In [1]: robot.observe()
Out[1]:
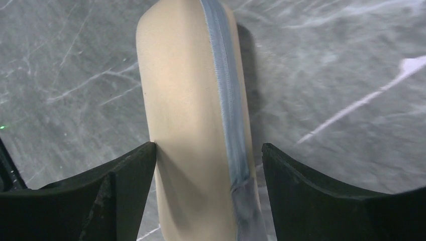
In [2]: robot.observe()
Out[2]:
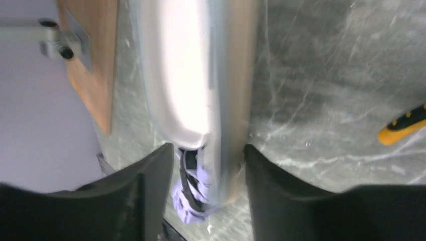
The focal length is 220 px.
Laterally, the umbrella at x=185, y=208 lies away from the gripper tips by 4.1 centimeters left.
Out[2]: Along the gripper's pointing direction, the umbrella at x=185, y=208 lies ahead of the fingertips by 2.3 centimeters.
